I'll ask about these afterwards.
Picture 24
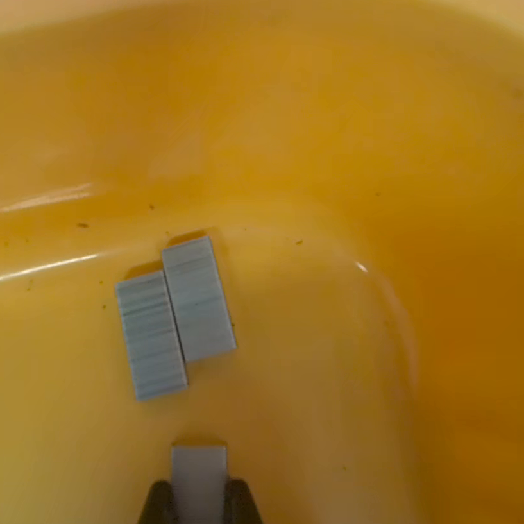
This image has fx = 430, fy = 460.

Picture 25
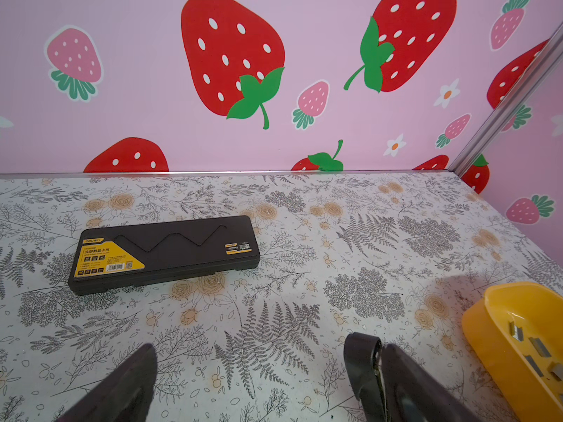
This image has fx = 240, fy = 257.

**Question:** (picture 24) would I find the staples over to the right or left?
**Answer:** Left.

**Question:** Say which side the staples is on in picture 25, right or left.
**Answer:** Right.

